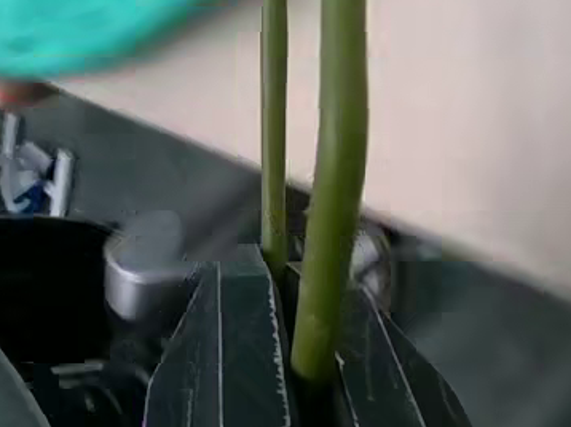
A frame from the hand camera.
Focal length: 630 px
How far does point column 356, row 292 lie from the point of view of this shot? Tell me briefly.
Roughly 3.0 in.
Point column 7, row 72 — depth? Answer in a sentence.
I'd estimate 11.4 in.
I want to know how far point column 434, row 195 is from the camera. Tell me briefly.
Around 6.1 in.
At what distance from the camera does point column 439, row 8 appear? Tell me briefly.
Approximately 6.1 in.
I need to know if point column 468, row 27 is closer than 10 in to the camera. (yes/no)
Yes
